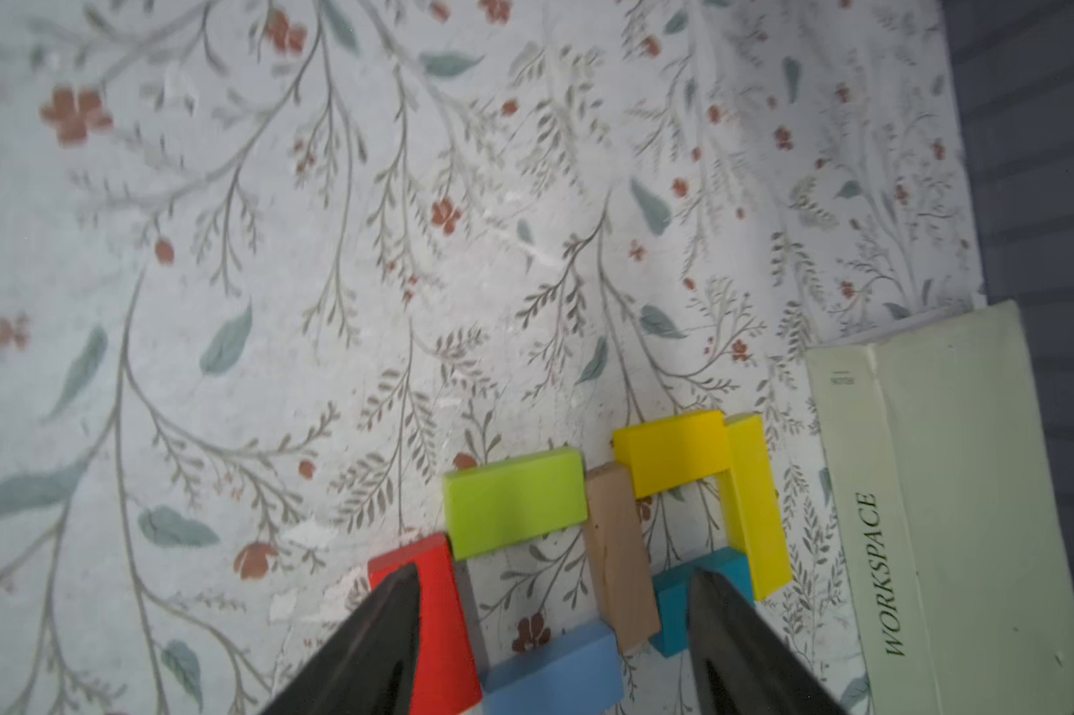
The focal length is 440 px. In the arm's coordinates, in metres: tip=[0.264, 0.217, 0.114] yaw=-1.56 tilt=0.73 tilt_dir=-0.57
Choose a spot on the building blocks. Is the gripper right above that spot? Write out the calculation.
Building blocks: pixel (620, 538)
Going straight down, the gripper lands at: (460, 508)
Gap right in the image ≈ 0.076 m
Gap up in the image ≈ -0.018 m
Image right, in the arm's axes = (cos(yaw), sin(yaw)) = (cos(-1.56), sin(-1.56)) = (0.011, -1.000)
Image up, in the arm's axes = (-sin(yaw), cos(yaw)) = (1.000, 0.011)
Move = gap right × image right + gap up × image up = 0.076 × (0.011, -1.000) + (-0.018) × (1.000, 0.011) = (-0.017, -0.076) m
Target = tip + move = (0.264, 0.217) + (-0.017, -0.076) = (0.247, 0.141) m
Distance to move = √((-0.017)² + (-0.076)²) = 0.078 m
Lined up (within 0.02 m)? 0.078 ≥ 0.02, so no
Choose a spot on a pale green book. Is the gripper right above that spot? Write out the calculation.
Pale green book: pixel (957, 504)
Going straight down, the gripper lands at: (460, 508)
Gap right in the image ≈ 0.308 m
Gap up in the image ≈ -0.015 m
Image right, in the arm's axes = (cos(yaw), sin(yaw)) = (cos(-1.56), sin(-1.56)) = (0.011, -1.000)
Image up, in the arm's axes = (-sin(yaw), cos(yaw)) = (1.000, 0.011)
Move = gap right × image right + gap up × image up = 0.308 × (0.011, -1.000) + (-0.015) × (1.000, 0.011) = (-0.012, -0.308) m
Target = tip + move = (0.264, 0.217) + (-0.012, -0.308) = (0.252, -0.091) m
Distance to move = √((-0.012)² + (-0.308)²) = 0.308 m
Lined up (within 0.02 m)? 0.308 ≥ 0.02, so no
